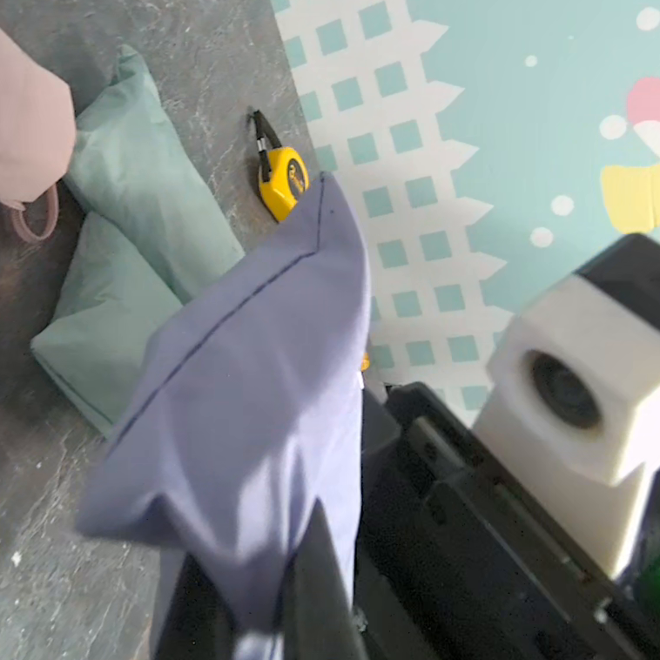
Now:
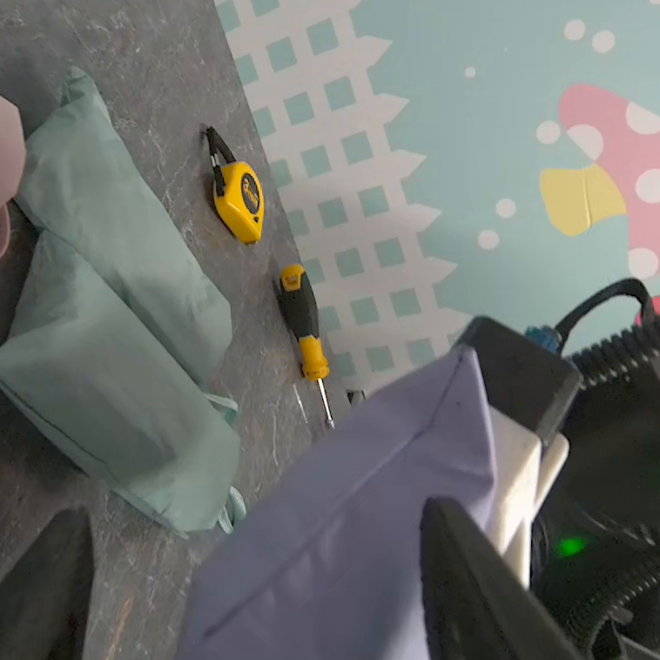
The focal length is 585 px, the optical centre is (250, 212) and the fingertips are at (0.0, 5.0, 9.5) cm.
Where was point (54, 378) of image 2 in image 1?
[97, 360]
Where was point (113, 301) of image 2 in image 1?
[158, 285]
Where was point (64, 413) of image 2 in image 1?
[106, 396]
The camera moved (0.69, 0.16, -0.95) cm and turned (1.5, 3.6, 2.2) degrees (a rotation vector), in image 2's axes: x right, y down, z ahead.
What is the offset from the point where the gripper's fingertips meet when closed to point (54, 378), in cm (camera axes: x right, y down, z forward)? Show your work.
In image 1: (97, 360)
Lens distortion: small
With the camera's turn undone = (97, 360) rotated by (-1.5, -3.6, -2.2) degrees = (62, 386)
Disparity in x = 62 - 54 = 8 px, too small to triangulate
Depth: about 24.6 cm
Right of the camera: about -8.3 cm
Down from the camera: about 6.5 cm
From the fingertips = (right, down, depth) - fingertips = (-8.3, 6.5, 24.6) - (0.0, 5.0, 9.5) = (-8.3, 1.5, 15.1) cm
Is that point where the fingertips would close? no
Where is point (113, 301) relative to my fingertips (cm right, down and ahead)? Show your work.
In image 1: (158, 285)
Lens distortion: small
With the camera's turn undone = (158, 285) rotated by (-1.5, -3.6, -2.2) degrees = (123, 306)
Disparity in x = 123 - 113 = 10 px
Pixels from centre = 123 - 250 = -127 px
Depth = (focal length * move right - pixels from centre * move ahead) / disparity = (585 * 0.69 - (-127) * (-0.95)) / 10 = (403.65 - 120.65) / 10 = 283 / 10 = 28.3 cm
Right of the camera: about -6.6 cm
Down from the camera: about 4.0 cm
From the fingertips = (right, down, depth) - fingertips = (-6.6, 4.0, 28.3) - (0.0, 5.0, 9.5) = (-6.6, -1.0, 18.8) cm
Is that point where the fingertips would close? no
